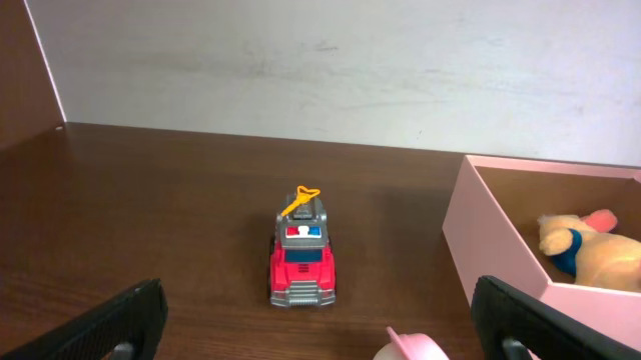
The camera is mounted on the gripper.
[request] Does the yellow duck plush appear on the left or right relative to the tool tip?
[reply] right
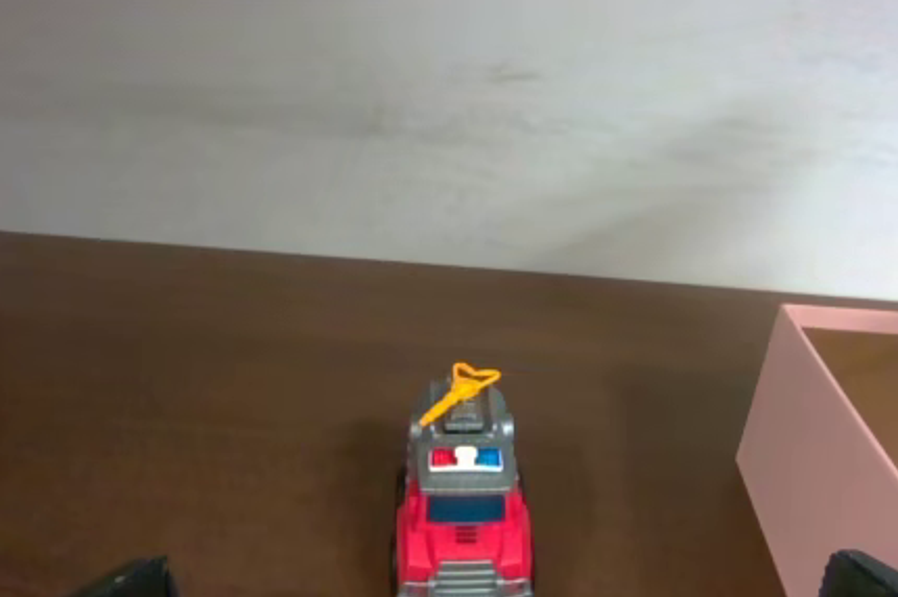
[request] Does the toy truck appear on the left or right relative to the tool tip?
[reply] left
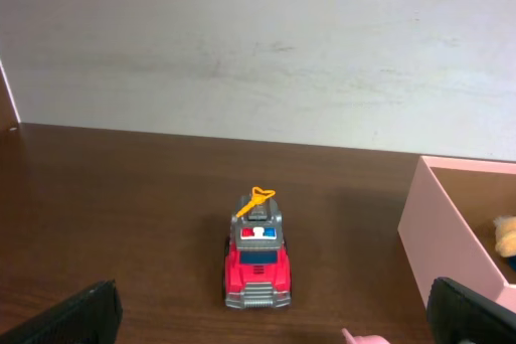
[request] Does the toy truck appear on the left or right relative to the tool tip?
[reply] left
